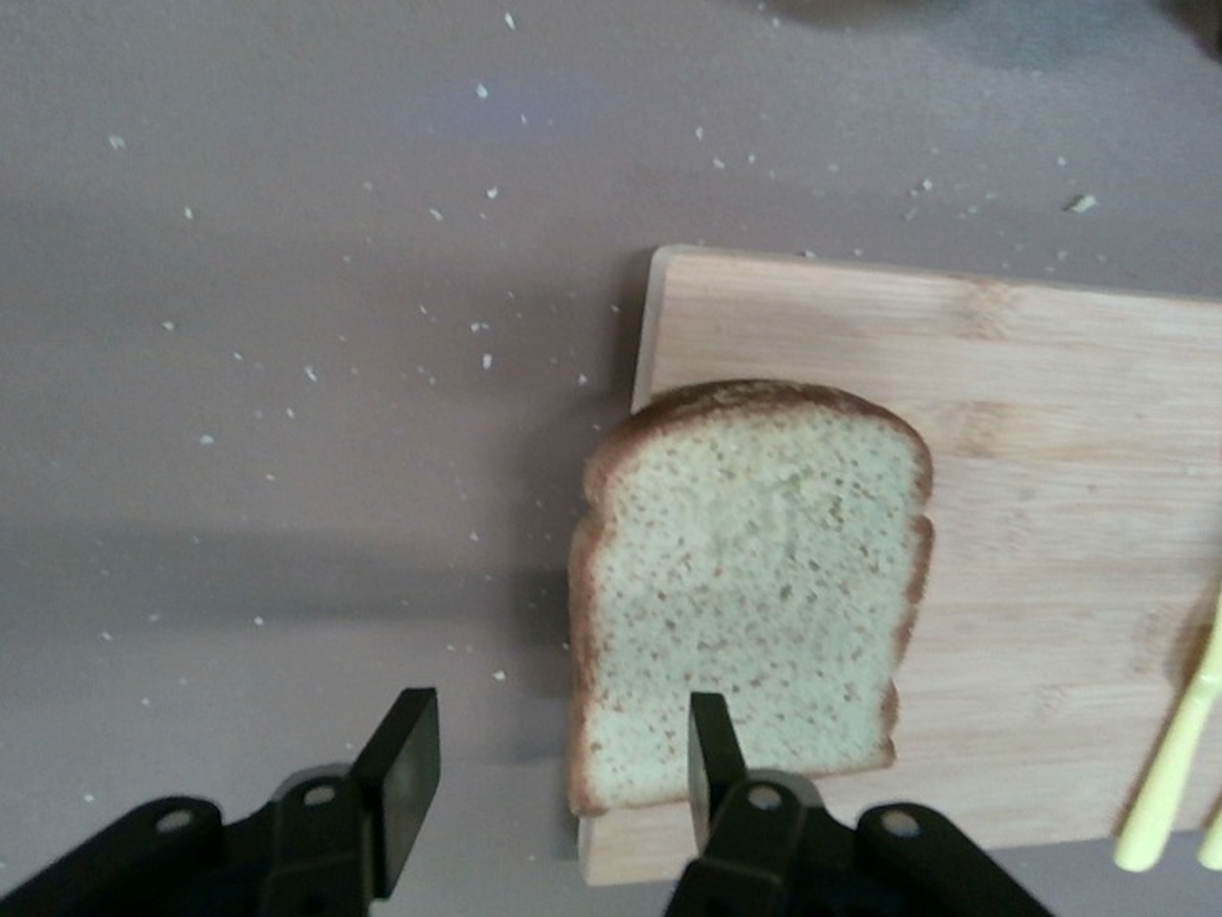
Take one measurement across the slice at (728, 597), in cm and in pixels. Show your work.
True size ~ 10.8 cm
Edges: (571, 597), (919, 597)
Size in the image = 919 - 571 = 348 px
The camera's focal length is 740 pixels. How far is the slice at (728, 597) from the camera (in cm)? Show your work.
Depth = focal length * true size / size in the image = 740 * 10.8 / 348 = 23.0 cm
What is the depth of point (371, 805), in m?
0.120
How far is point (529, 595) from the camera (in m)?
0.243
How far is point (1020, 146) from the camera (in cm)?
21.2
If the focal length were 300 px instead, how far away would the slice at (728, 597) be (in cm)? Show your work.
Depth = focal length * true size / size in the image = 300 * 10.8 / 348 = 9.3 cm
